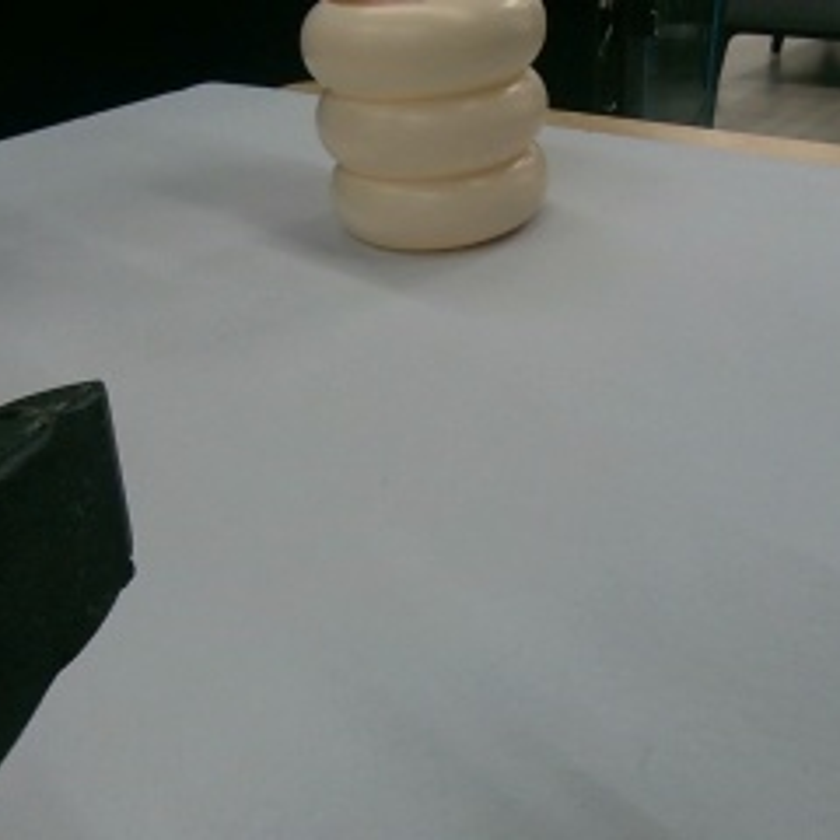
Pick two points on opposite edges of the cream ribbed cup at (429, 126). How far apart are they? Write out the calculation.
Actual size ≈ 9.4 cm
Edges: (320, 126), (540, 126)
Size in the image = 540 − 320 = 220 px
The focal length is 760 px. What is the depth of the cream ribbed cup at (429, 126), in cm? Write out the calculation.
Distance = focal length × actual size ÷ size in the image = 760 × 9.4 ÷ 220 = 32.5 cm
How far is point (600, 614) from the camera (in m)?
0.171
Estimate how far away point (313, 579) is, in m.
0.189
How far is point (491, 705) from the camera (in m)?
0.155
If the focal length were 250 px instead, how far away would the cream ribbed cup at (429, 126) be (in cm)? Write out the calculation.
Distance = focal length × actual size ÷ size in the image = 250 × 9.4 ÷ 220 = 10.7 cm
